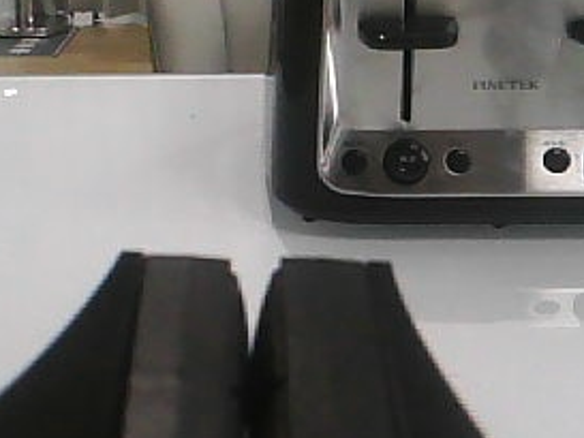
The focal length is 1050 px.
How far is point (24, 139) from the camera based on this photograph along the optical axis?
2.535 feet

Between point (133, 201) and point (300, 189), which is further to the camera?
point (133, 201)

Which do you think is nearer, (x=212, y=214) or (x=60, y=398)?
(x=60, y=398)

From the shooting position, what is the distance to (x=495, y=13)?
0.578m

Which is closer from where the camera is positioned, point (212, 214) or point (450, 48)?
point (450, 48)

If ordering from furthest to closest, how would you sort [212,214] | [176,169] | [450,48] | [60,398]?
[176,169], [212,214], [450,48], [60,398]

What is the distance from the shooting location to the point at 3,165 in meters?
0.729

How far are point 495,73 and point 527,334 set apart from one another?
15.3 cm

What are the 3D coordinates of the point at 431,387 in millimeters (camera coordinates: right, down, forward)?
(12, 15, 95)

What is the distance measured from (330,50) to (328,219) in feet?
0.340

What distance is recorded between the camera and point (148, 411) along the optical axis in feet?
0.295

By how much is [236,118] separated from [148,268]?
71.0 cm

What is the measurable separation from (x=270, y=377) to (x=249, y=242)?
0.522 meters

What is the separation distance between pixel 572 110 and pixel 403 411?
53.8 cm

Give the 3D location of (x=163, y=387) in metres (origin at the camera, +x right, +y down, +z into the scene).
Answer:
(-0.011, 0.014, 0.093)

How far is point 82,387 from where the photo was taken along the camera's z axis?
0.295ft

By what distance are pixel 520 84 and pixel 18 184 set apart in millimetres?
333

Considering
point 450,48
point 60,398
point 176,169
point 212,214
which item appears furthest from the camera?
point 176,169

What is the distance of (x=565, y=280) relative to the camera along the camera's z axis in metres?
0.577

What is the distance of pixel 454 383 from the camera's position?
487mm

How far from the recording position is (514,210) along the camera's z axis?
2.025 ft

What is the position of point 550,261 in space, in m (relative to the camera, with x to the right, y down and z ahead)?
(0.144, 0.023, 0.598)

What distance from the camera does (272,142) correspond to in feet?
2.086
